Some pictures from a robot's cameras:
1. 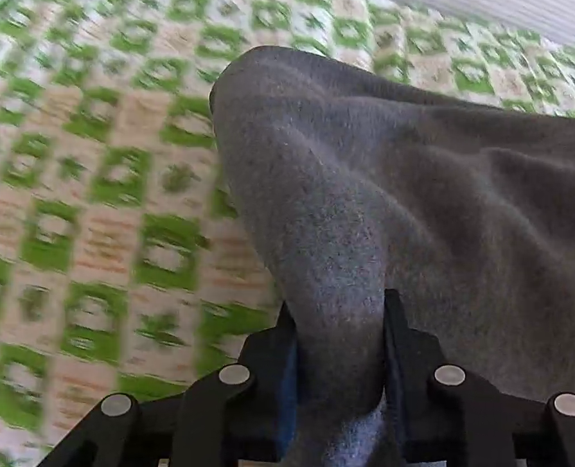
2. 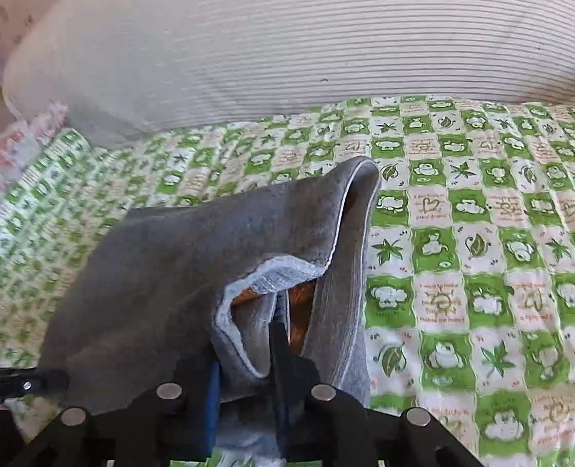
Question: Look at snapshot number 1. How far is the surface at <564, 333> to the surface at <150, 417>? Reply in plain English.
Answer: Straight-line distance, the surface at <564, 333> to the surface at <150, 417>: 142 millimeters.

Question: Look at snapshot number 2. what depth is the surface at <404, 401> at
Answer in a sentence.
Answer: Measured from the camera, the surface at <404, 401> is 167 millimeters away.

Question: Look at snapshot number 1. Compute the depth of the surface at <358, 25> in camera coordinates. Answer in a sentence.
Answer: The surface at <358, 25> appears at a camera distance of 321 millimeters.

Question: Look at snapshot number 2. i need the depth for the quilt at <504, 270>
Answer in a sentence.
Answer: The quilt at <504, 270> appears at a camera distance of 202 millimeters.

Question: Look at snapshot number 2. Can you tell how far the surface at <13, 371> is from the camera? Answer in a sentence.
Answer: The distance from the camera to the surface at <13, 371> is 127 millimeters.

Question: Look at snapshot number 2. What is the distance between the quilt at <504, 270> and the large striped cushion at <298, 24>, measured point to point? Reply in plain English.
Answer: Straight-line distance, the quilt at <504, 270> to the large striped cushion at <298, 24>: 422 millimeters.

